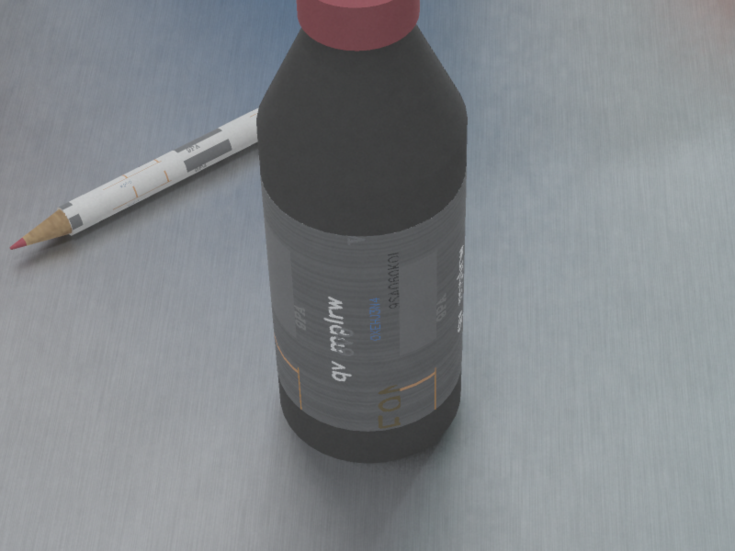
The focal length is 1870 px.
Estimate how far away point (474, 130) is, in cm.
64.1
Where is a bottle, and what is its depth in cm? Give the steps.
Pixel: (365, 230)
Edges: (265, 231), (464, 231)
Size in pixels = 464 − 265 = 199 px
True size ≈ 5.3 cm
Distance = focal length × true size / size in pixels = 1870 × 5.3 / 199 = 49.8 cm
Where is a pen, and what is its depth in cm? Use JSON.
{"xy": [145, 180], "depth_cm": 61.5}
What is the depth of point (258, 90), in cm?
65.8
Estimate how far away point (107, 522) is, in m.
0.532
